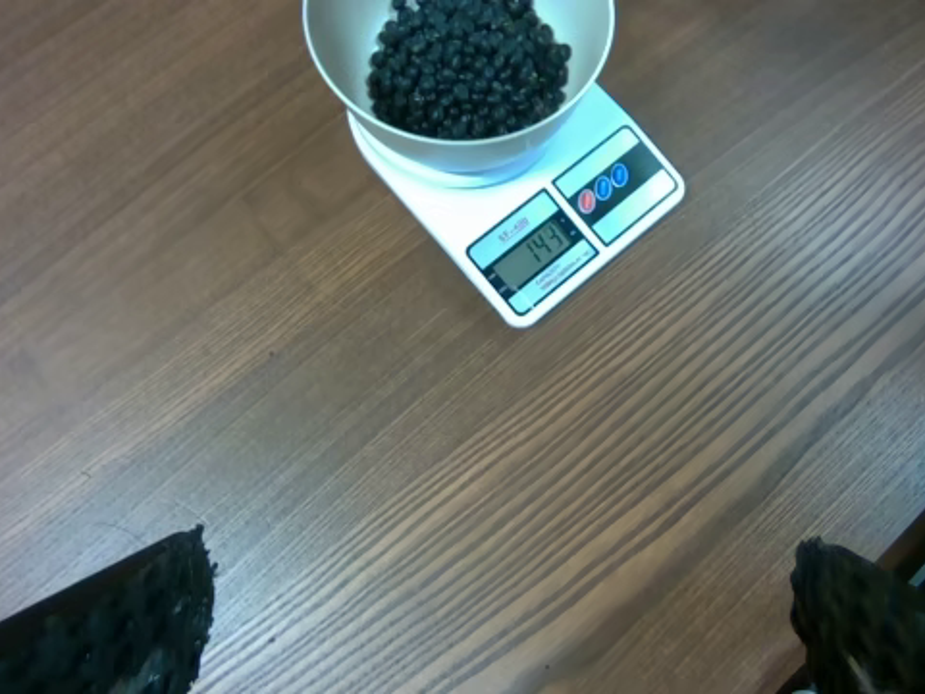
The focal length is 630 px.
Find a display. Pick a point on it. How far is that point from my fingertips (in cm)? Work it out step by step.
Where the fingertips would meet: at (510, 569), depth ≈ 9.5 cm
Display: at (546, 241), depth ≈ 39.5 cm
Ahead = object depth − fingertip depth = 39.5 − 9.5 = 30.0 cm
Right of the fingertips ≈ 1.9 cm
Down from the fingertips ≈ -10.1 cm
Distance = √(ahead² + right² + down²) = √(30.0² + 1.9² + (-10.1)²) = 31.7 cm
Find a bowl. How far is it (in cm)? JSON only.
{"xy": [500, 153], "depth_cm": 33.9}
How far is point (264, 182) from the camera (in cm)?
41.5
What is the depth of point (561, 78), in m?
0.387
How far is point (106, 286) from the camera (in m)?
0.396
